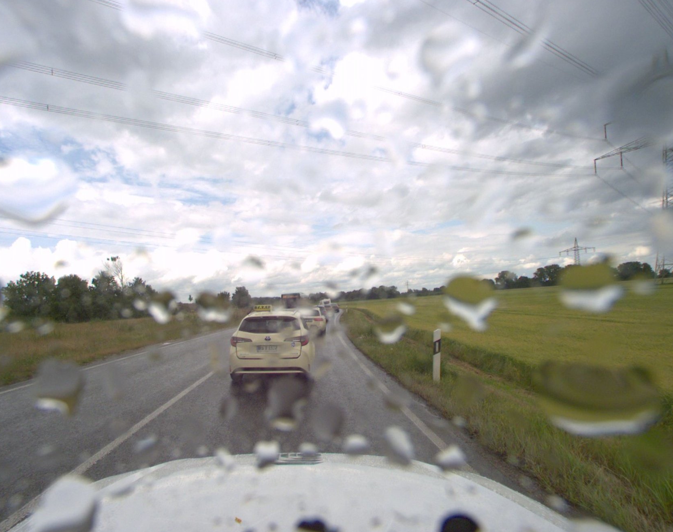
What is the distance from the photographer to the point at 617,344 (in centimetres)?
1527

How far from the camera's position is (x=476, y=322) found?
94.1ft

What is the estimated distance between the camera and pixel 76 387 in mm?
6949

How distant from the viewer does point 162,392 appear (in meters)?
6.55

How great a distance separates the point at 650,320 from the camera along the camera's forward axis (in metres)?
24.7

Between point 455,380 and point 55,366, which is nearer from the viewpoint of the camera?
point 455,380

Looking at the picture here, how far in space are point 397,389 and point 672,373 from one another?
690 cm

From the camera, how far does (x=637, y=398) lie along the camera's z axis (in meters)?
8.01

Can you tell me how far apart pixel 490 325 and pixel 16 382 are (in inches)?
987

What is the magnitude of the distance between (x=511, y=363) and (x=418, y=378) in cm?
570

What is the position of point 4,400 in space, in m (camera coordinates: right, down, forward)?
(-5.82, 2.29, 5.95)

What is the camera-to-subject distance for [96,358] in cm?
1145

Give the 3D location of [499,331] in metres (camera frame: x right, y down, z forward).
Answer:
(8.51, 3.55, 22.36)

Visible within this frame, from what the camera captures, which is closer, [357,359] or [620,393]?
[620,393]

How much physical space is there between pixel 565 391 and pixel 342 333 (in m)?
12.3

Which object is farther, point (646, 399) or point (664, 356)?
point (664, 356)

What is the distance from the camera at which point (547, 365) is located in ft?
34.8

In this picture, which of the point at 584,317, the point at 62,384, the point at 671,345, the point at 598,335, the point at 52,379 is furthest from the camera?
the point at 584,317

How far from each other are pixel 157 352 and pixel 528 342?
47.3 ft

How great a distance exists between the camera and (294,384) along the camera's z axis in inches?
289

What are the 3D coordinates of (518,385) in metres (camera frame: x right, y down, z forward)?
(4.67, 3.13, 10.84)

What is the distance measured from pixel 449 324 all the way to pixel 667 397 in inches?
804

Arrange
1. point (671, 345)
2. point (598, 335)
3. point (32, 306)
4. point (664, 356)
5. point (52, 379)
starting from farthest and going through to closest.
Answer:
point (32, 306) → point (598, 335) → point (671, 345) → point (664, 356) → point (52, 379)
